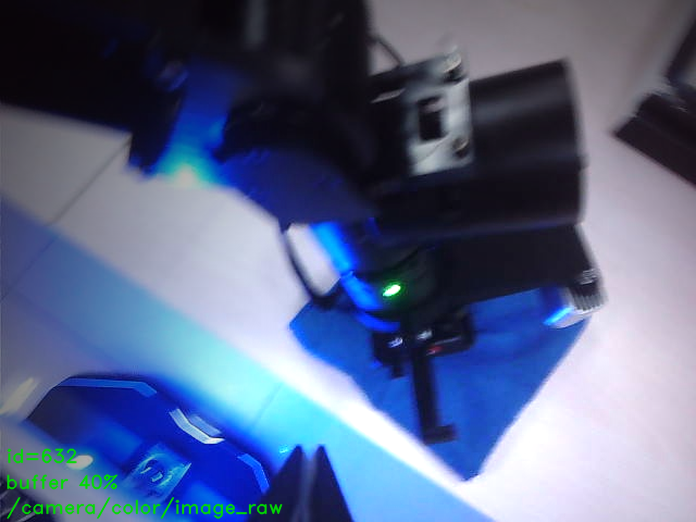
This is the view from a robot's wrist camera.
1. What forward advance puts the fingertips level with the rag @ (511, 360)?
around 19.9 cm
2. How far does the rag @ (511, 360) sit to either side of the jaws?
right 11.5 cm
